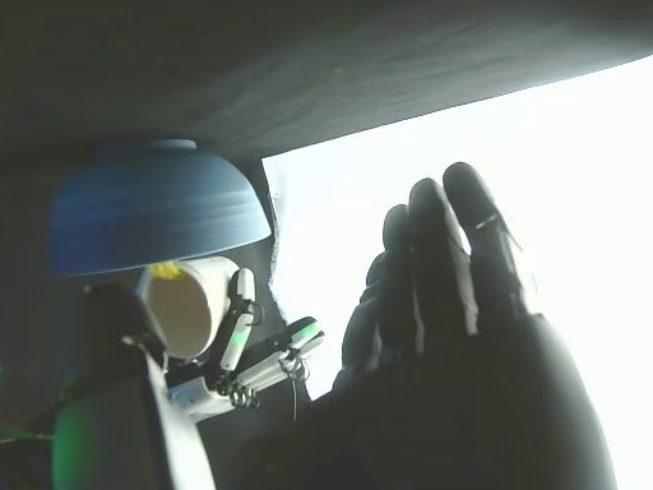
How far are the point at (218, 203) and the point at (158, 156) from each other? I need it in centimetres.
~4.1 centimetres
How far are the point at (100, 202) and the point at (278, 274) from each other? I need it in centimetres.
~32.7 centimetres
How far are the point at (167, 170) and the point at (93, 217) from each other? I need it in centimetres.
~4.5 centimetres
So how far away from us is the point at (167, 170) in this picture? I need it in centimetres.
~22.4 centimetres
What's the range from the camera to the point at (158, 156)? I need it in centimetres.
~22.9 centimetres
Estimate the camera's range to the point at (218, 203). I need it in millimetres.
~233 millimetres
